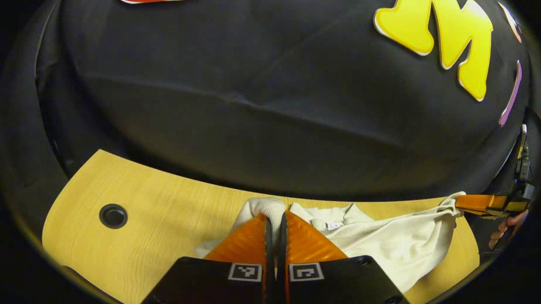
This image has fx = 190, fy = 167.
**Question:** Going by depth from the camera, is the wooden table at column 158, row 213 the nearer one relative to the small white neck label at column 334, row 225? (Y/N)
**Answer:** Y

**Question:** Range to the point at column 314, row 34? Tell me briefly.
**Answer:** 6.7 inches, roughly.

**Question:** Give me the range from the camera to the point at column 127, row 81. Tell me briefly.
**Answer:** Somewhere near 7.9 inches.

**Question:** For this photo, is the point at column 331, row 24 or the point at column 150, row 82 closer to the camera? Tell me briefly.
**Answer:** The point at column 331, row 24, I think.

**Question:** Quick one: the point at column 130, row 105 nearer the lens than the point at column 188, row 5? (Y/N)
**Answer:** N

